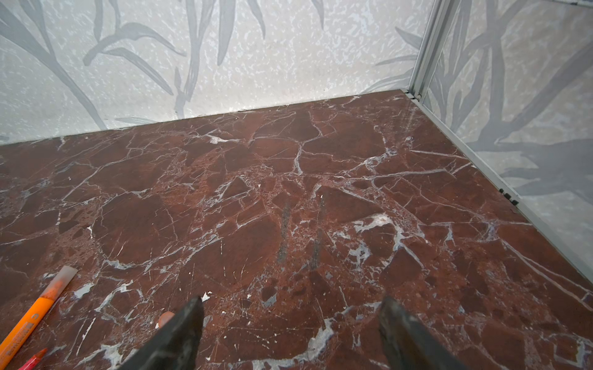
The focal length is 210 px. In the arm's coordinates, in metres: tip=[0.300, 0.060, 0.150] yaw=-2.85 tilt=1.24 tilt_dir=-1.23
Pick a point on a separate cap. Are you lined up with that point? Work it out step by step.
Separate cap: at (56, 287)
Going straight down, the gripper lands at: (304, 355)
Error right in the image: about -0.297 m
Error up in the image: about 0.065 m
Image right, in the arm's axes = (cos(yaw), sin(yaw)) = (cos(-2.85), sin(-2.85)) = (-0.958, -0.287)
Image up, in the arm's axes = (-sin(yaw), cos(yaw)) = (0.287, -0.958)
Move = error right * image right + error up * image up = -0.297 * (-0.958, -0.287) + 0.065 * (0.287, -0.958) = (0.303, 0.023) m
Goal = tip + move = (0.300, 0.060) + (0.303, 0.023) = (0.603, 0.083) m
Distance to move = sqrt(0.303^2 + 0.023^2) = 0.304 m
Lined up (within 0.02 m)? 0.304 >= 0.02, so no
